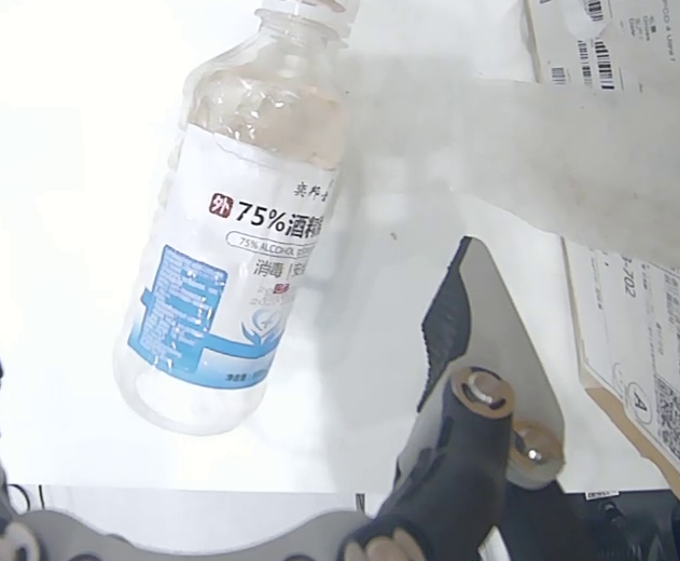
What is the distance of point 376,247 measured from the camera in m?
0.245

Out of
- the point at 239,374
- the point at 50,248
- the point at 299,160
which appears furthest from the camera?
the point at 50,248

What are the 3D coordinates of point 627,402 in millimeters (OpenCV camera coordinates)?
(107, 45, 231)

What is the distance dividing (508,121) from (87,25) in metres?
0.182

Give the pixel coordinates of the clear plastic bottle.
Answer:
(236, 204)

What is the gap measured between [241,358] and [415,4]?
0.154m

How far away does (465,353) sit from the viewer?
4.23 inches

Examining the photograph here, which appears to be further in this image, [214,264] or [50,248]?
[50,248]

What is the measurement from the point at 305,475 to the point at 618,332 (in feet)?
0.528

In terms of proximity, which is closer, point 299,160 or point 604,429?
point 299,160

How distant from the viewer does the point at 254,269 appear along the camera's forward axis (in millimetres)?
177

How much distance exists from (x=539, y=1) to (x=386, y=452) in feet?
0.701

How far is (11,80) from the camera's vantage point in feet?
0.650

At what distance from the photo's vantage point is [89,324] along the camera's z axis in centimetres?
24.7

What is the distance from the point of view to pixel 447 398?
97mm

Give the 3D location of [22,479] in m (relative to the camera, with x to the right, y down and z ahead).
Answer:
(-0.184, 0.121, 0.280)

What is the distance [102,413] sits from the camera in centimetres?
26.7

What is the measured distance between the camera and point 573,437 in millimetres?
289
